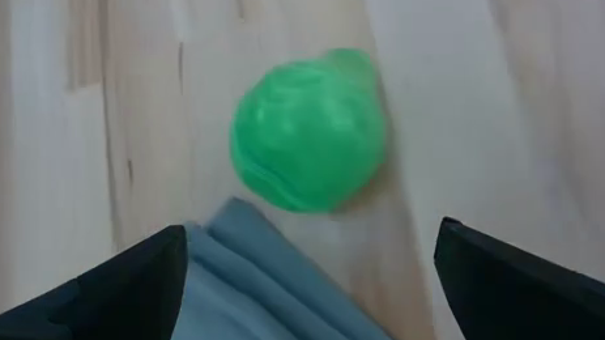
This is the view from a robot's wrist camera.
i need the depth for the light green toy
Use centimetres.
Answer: Around 13 cm.
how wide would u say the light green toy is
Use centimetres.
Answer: Around 5 cm.
